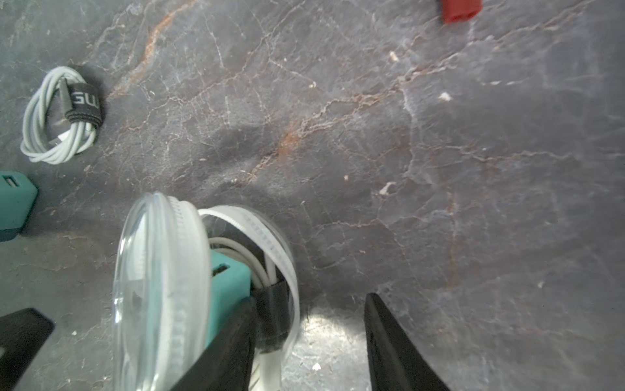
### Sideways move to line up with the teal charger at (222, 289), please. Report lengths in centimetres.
left: 3.4 cm

